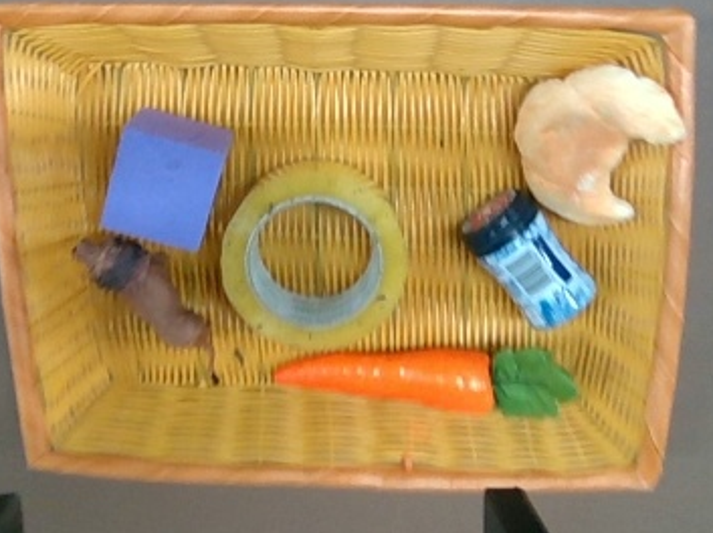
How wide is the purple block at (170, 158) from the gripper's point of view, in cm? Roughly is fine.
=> The span of the purple block at (170, 158) from edge to edge is 6 centimetres.
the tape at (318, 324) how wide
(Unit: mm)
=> Width-wise, the tape at (318, 324) comes in at 108 millimetres.
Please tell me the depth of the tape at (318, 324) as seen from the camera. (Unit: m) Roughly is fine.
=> From where the picture was taken, the tape at (318, 324) is about 0.48 metres away.
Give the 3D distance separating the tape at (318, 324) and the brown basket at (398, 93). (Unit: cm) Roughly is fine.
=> Measured point to point, the tape at (318, 324) and the brown basket at (398, 93) are 15 centimetres apart.
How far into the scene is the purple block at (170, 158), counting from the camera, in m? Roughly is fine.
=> The purple block at (170, 158) sits 0.43 metres from the camera.
